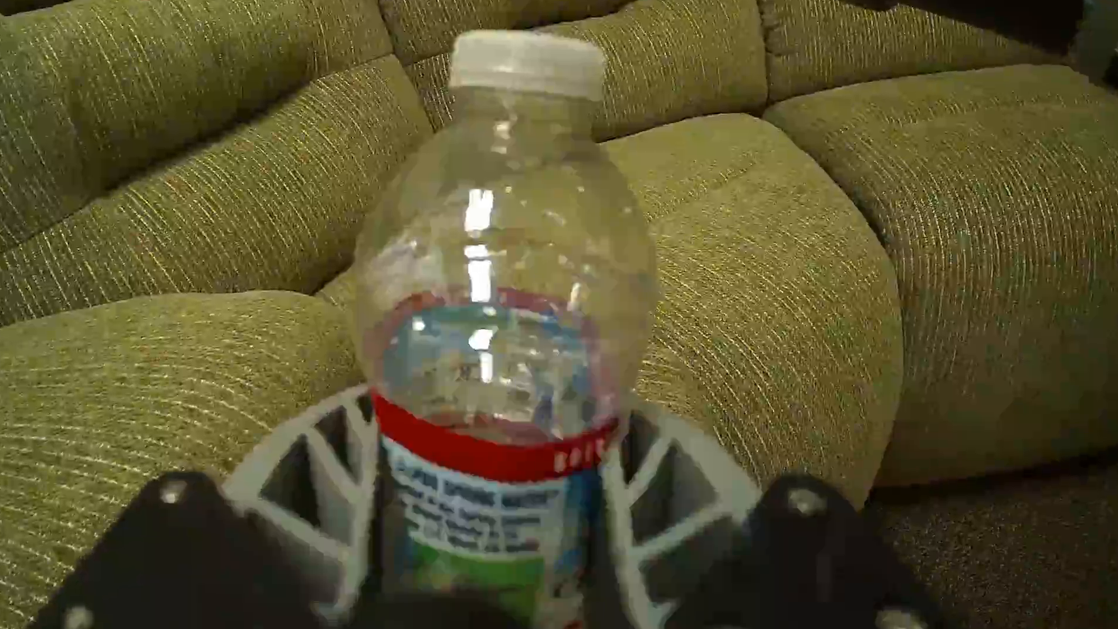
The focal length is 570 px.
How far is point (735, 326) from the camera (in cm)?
44.5
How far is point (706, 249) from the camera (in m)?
0.51
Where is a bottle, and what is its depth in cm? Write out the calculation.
Location: (505, 254)
Opposite edges: (356, 294), (639, 362)
Span in pixels = sqrt((639 - 356)**2 + (362 - 294)**2) = 291 px
Actual span ~ 5.1 cm
Distance = focal length * actual span / span in pixels = 570 * 5.1 / 291 = 10.0 cm
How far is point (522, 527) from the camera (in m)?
0.09
